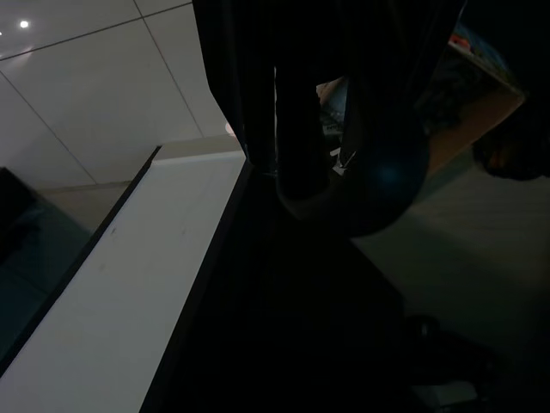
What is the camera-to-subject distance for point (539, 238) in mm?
867

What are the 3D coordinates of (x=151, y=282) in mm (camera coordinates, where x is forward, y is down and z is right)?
(595, 125, -222)

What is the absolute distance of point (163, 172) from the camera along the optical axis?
84.2 cm

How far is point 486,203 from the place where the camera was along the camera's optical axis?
82.6cm

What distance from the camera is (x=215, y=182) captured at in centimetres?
75.5

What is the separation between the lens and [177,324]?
50.7 cm

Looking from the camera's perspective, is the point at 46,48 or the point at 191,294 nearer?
the point at 191,294

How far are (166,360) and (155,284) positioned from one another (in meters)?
0.16

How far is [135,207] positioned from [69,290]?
0.22 m

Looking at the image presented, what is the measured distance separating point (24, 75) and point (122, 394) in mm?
838

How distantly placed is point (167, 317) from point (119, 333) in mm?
85

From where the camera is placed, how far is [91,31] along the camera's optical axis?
2.407ft

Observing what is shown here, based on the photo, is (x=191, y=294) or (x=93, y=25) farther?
(x=93, y=25)

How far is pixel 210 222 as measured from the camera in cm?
66.3

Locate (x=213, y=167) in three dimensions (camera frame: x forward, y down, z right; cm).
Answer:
(80.0, -10.7, -14.9)

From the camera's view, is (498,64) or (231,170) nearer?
(498,64)

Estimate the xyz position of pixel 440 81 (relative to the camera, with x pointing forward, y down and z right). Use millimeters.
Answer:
(551, -217, 272)

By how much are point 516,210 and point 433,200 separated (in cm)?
20.0

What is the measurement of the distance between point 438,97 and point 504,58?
5.73 inches

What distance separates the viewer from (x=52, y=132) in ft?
3.15

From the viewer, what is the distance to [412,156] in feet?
0.23
